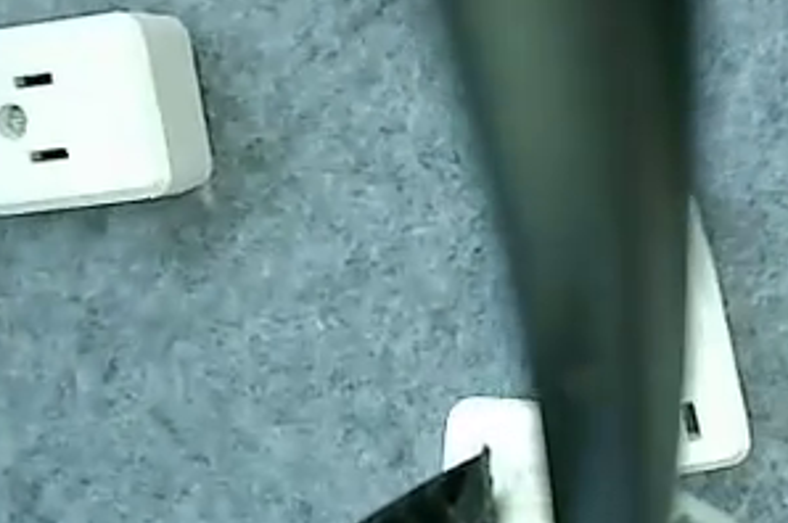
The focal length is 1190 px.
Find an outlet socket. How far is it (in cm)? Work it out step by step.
Pixel: (33, 120)
Edge pixels: (16, 27), (40, 213)
Size in the image = sqrt((40 - 16)^2 + (213 - 27)^2) = 188 px
True size ≈ 2.9 cm
Depth = focal length * true size / size in the image = 1190 * 2.9 / 188 = 18.4 cm
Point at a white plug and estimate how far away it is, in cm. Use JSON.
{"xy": [712, 386], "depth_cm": 20.1}
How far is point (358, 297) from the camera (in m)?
0.216
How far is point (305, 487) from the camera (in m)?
0.228
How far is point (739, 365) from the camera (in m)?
0.212
